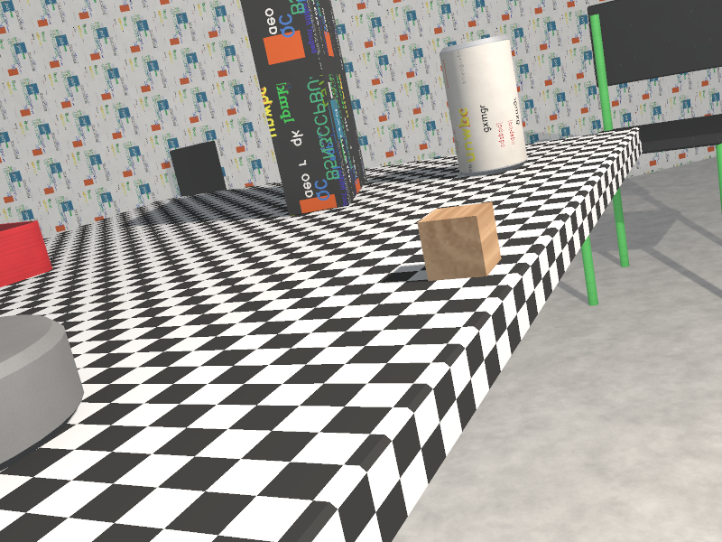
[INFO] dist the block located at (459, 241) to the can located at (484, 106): 34.8 cm
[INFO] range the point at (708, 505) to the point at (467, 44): 90.5 cm
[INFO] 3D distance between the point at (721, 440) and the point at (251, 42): 115.8 cm
